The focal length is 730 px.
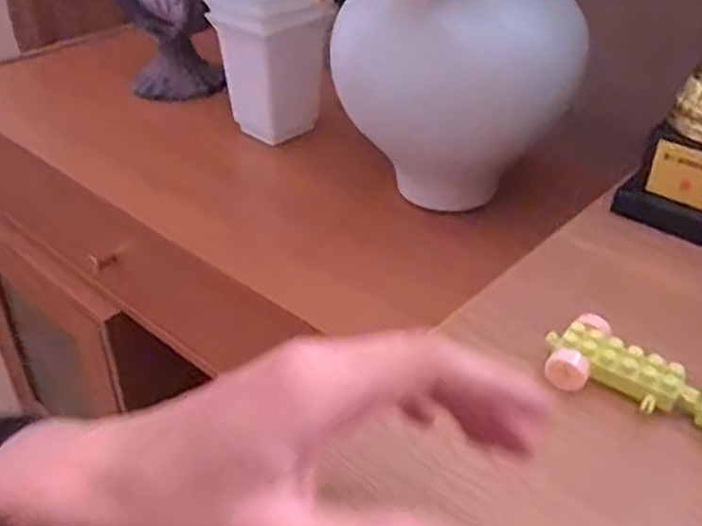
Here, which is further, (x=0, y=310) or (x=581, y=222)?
(x=0, y=310)

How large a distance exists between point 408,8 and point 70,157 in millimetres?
778

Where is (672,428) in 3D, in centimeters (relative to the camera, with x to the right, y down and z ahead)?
(15.0, 7.7, 34.5)

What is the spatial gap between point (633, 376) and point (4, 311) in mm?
999

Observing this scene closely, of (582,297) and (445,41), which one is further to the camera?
(445,41)

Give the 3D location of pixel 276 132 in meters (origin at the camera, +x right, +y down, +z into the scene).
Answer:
(-0.078, -0.136, 0.762)

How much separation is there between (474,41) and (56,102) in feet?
2.40

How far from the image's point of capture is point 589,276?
18.49 inches

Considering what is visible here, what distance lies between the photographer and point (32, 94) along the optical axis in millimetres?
1026

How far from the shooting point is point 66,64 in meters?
1.04

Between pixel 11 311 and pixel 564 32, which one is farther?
pixel 11 311

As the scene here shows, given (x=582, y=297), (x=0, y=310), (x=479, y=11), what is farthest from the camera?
(x=0, y=310)

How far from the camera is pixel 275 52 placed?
0.70m

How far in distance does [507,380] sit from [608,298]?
25.1cm

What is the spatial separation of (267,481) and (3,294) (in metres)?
0.99

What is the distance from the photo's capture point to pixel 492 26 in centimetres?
56.1

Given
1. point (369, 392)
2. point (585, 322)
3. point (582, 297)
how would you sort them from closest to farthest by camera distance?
point (369, 392) < point (585, 322) < point (582, 297)

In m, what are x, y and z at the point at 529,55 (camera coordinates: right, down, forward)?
(0.144, -0.168, 0.590)

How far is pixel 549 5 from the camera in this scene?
1.855ft

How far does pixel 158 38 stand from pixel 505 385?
74.9cm

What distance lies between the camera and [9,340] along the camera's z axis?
1.14m

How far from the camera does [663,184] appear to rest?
0.47 m

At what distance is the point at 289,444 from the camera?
0.22 meters
